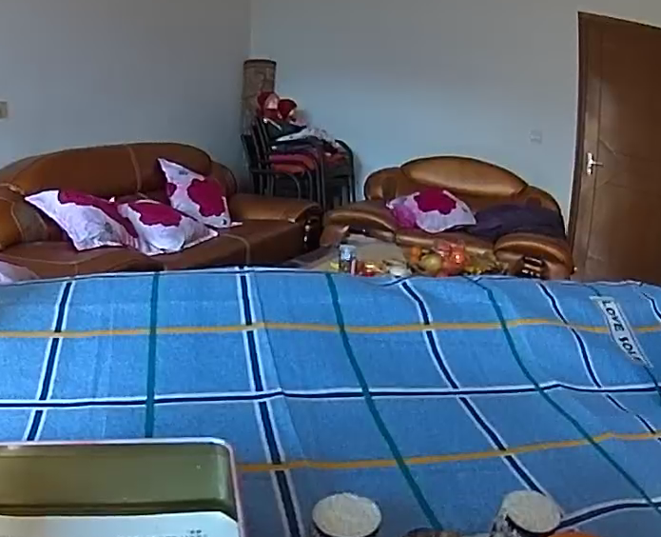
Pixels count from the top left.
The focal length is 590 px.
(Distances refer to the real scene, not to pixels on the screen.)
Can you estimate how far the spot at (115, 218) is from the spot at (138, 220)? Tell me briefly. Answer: Just about 18 cm.
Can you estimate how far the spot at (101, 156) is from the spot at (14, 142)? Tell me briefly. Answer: Just about 48 cm.
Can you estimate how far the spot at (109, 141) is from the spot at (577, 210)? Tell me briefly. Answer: Just about 327 cm.
